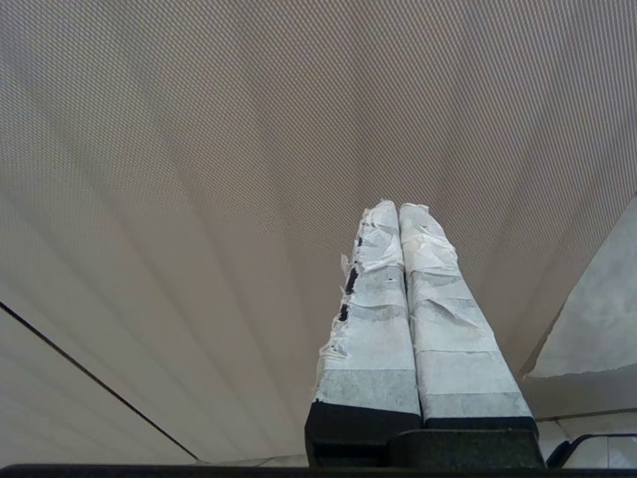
Say the depth of point 583,383.
22.2 inches

Say the depth of point 83,194.
11.1 inches

Say the depth of point 559,258.
12.5 inches

Say the depth of point 54,34.
8.2 inches

Say the depth of point 517,81.
8.4 inches

Say the depth of point 21,101.
9.2 inches

Estimate how far from the lens point 161,226 is.
11.9 inches

